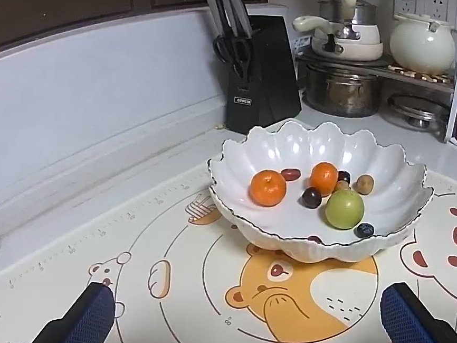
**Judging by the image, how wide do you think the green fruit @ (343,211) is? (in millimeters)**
around 48 mm

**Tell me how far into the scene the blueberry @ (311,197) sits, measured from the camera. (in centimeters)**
around 41.6 cm

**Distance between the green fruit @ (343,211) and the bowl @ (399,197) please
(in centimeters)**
around 10.5 cm

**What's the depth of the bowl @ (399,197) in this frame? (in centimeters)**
around 41.1 cm

